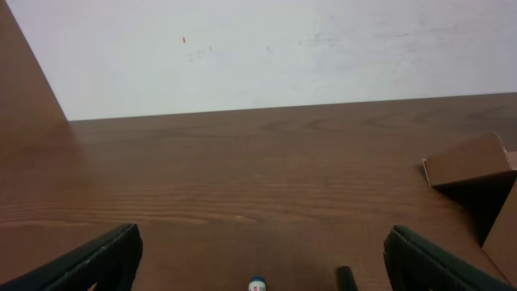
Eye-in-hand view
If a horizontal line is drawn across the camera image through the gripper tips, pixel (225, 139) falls above it.
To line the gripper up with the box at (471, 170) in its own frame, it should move 8 inches to the right and 3 inches down.
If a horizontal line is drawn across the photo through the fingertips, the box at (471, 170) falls above it.
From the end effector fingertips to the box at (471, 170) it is 11 inches.
